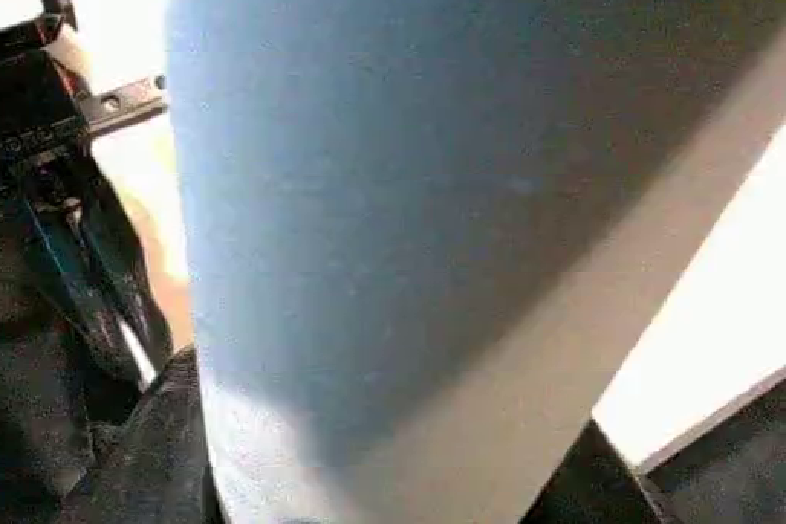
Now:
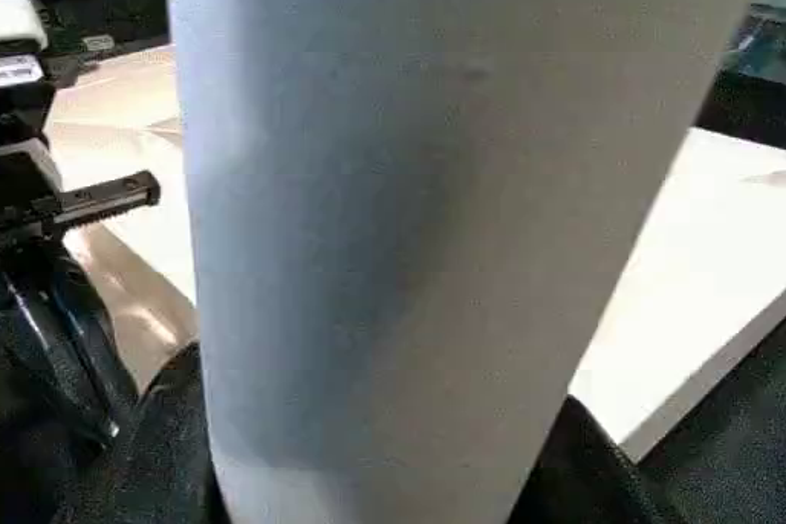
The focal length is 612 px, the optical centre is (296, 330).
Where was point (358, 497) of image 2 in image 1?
moved
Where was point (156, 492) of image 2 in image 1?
on the gripper
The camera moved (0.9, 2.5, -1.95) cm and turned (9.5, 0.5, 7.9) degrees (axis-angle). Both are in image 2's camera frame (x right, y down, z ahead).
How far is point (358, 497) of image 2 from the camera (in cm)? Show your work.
Same point in image 1: it moved, so can't triangulate
Depth by eye ≈ 6.2 cm
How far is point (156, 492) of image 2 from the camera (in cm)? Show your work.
Same point in image 1: it moves with the camera, so can't triangulate
Depth by eye ≈ 6.4 cm
